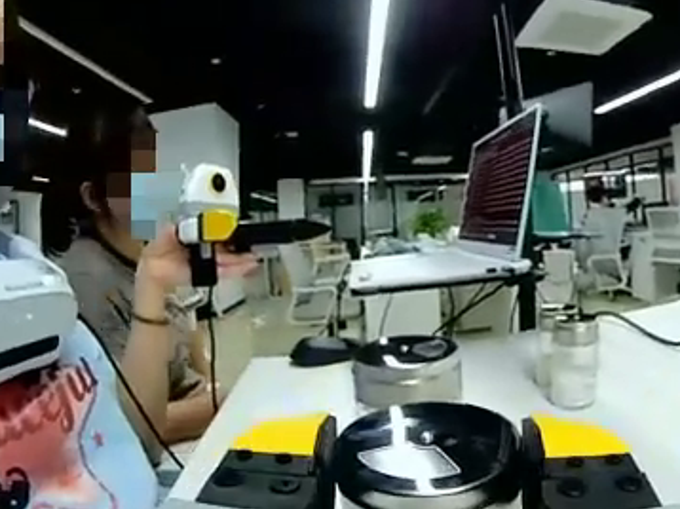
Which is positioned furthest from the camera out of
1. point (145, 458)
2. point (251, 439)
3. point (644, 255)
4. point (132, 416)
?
point (644, 255)

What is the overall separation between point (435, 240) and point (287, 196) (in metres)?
2.904

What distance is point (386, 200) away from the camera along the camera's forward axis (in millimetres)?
5181

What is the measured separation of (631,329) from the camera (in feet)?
1.648

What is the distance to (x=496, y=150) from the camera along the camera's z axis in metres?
0.690

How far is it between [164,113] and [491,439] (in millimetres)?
4822

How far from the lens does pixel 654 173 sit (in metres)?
3.966

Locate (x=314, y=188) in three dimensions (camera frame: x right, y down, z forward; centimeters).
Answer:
(-36.4, -88.5, 543.4)

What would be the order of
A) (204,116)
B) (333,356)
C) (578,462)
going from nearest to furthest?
1. (578,462)
2. (333,356)
3. (204,116)

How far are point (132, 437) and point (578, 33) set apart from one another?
3611mm

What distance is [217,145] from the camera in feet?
14.150

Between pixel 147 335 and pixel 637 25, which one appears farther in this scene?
pixel 637 25

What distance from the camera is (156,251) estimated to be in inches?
17.41

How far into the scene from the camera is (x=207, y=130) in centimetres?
417.7

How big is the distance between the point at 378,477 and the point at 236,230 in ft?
1.319

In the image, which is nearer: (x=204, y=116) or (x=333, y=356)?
(x=333, y=356)

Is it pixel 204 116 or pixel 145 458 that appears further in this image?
pixel 204 116

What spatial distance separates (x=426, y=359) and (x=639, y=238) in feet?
13.225

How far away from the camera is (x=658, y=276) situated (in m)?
2.855

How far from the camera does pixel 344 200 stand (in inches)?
212.36

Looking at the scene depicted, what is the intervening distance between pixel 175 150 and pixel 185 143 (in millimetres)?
135

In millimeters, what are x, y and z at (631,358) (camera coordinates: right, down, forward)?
(357, 138, 394)

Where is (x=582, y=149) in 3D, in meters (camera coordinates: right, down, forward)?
(1.090, -0.489, 1.545)
